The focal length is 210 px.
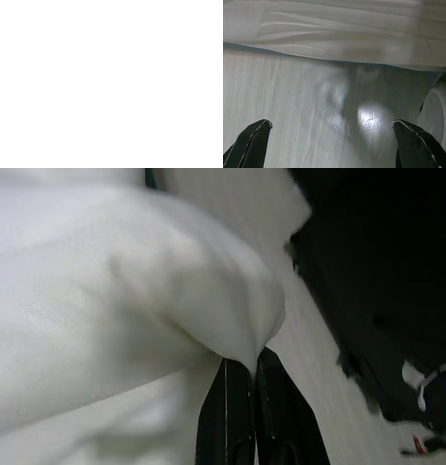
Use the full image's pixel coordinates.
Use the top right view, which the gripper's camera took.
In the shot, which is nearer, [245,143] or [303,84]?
[245,143]

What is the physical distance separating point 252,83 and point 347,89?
0.801 ft

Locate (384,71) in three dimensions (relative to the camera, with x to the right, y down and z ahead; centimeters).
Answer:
(11.1, -2.8, 49.1)

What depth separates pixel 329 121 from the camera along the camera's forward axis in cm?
50.2

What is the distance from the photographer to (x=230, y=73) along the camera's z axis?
540mm

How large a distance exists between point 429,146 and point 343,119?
41.9cm

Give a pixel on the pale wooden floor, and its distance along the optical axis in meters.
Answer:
[253,101], 0.528 meters

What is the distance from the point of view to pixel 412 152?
0.09m

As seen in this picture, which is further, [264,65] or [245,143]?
[264,65]

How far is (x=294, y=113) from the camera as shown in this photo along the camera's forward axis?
1.684ft

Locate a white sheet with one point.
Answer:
(305, 13)

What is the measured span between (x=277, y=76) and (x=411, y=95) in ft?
1.05

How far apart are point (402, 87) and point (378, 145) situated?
143mm

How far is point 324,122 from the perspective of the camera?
503 mm

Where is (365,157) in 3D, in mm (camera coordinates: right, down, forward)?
(70, 169, 487)

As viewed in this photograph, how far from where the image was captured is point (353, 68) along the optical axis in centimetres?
49.8

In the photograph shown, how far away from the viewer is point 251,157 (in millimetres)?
78

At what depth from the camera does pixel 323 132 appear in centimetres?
50.3
